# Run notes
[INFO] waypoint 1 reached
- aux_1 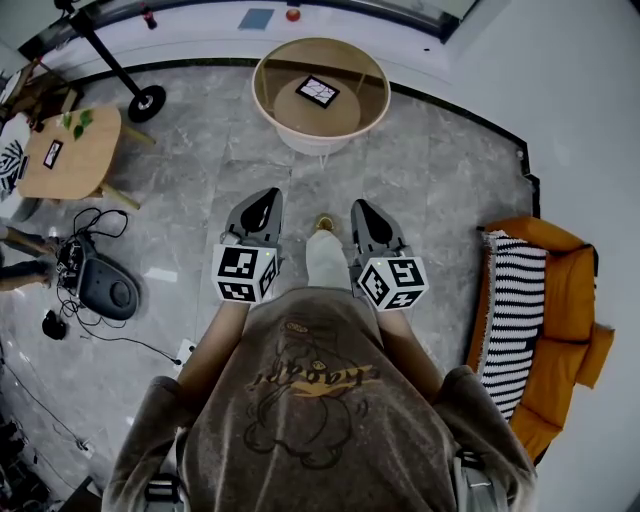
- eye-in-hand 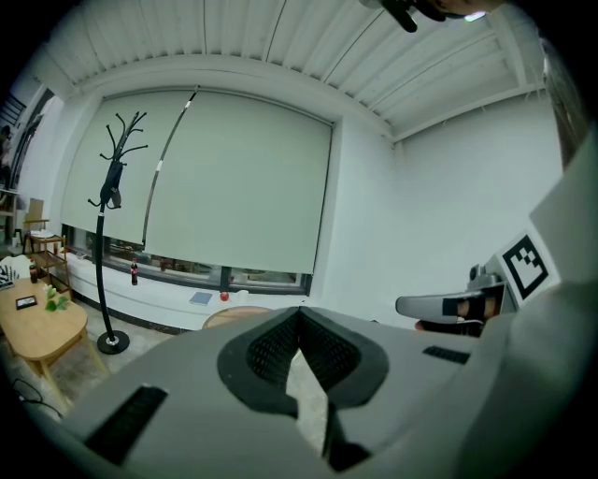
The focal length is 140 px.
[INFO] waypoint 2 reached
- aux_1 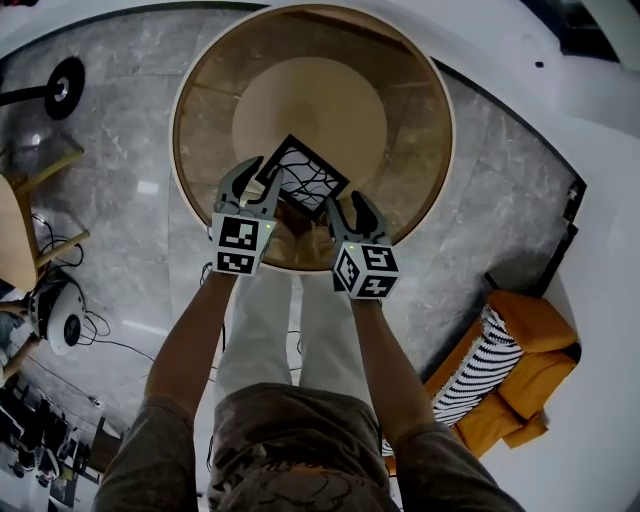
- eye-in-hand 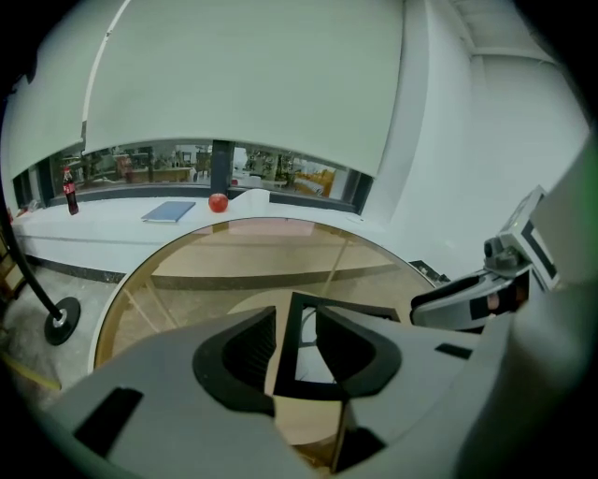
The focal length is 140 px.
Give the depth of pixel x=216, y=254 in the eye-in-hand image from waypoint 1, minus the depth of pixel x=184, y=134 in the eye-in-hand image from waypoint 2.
76.5 cm
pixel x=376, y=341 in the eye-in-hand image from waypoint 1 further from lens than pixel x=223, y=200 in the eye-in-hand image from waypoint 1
nope
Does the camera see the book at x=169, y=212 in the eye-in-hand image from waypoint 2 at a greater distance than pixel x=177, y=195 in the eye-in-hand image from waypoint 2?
nope
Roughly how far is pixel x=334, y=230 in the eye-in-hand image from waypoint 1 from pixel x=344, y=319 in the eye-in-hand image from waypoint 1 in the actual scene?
approximately 131.2 cm
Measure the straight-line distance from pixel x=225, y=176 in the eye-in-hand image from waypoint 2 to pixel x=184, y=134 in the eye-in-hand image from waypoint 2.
approximately 26.5 cm
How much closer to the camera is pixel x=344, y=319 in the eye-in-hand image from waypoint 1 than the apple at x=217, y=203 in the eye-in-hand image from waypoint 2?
41.4 cm
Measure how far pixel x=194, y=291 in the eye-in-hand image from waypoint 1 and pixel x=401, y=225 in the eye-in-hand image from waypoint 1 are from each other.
approximately 249.5 cm
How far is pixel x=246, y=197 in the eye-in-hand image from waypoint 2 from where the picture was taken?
approximately 52.7 cm
